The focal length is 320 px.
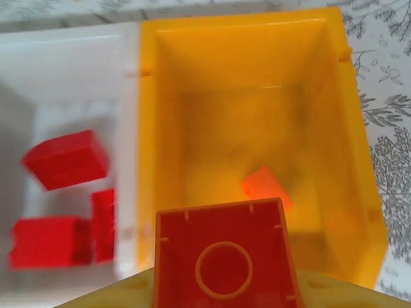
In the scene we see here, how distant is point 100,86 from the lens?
248 mm

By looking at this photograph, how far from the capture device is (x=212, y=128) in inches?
9.92

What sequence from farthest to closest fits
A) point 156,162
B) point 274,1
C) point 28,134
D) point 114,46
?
1. point 274,1
2. point 28,134
3. point 114,46
4. point 156,162

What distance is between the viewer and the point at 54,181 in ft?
0.773

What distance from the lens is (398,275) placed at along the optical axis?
0.212 metres

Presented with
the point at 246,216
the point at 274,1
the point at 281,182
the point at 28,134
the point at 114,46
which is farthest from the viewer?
the point at 274,1

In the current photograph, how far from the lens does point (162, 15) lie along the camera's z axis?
29.1 centimetres

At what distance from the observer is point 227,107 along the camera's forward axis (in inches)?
10.04

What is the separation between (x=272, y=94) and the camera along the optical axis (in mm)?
254

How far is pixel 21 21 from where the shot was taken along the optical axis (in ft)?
0.998

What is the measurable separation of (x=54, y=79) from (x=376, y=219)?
224mm

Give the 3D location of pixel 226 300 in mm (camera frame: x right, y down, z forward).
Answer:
(5, 34, 74)

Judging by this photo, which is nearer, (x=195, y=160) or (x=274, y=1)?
(x=195, y=160)

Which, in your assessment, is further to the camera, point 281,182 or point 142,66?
point 281,182

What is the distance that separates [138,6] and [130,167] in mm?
189

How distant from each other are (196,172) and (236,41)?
0.098m

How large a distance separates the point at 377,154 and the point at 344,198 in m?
0.086

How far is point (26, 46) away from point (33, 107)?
78 mm

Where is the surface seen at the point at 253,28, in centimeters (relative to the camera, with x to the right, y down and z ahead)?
(2.8, -7.4, 18.9)

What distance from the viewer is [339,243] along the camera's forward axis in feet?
0.619

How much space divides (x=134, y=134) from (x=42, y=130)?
132 mm

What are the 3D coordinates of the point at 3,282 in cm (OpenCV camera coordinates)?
(-13.6, 8.7, 22.3)
